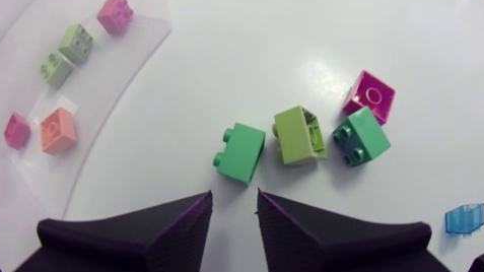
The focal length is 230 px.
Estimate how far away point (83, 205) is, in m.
0.16
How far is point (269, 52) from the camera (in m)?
0.18
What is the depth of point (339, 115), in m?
0.16
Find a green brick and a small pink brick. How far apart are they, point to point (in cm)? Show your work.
Green brick: at (235, 161), depth ≈ 12.9 cm
Small pink brick: at (116, 12), depth ≈ 13.3 cm
Offset across the image ≈ 13.4 cm
Depth offset = 13.3 − 12.9 = 0.4 cm
Distance = √(offset across the image² + depth offset²) = √(13.4² + 0.4²) = 13.4 cm
